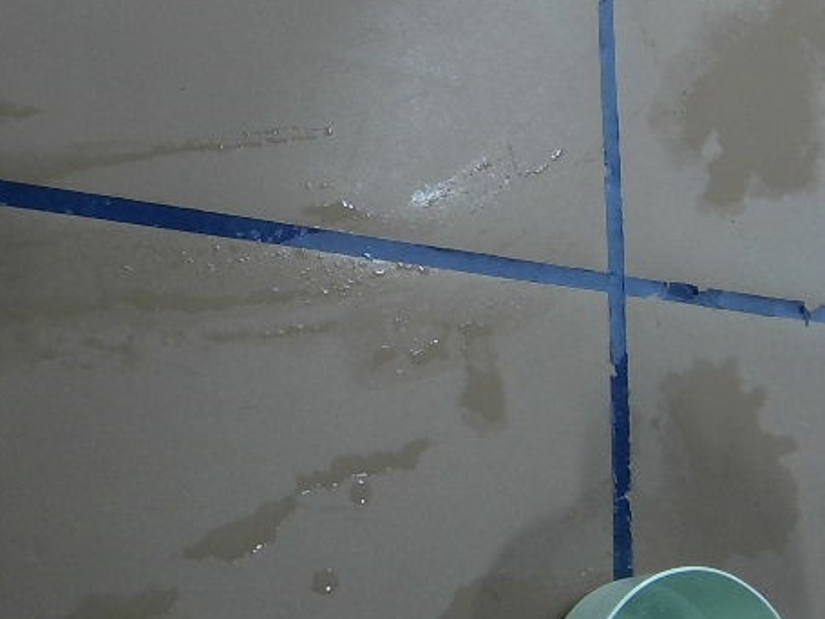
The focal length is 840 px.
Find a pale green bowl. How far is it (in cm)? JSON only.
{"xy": [701, 610], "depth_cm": 37.7}
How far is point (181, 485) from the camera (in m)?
0.33
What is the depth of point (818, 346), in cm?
46.3
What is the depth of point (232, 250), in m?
0.36
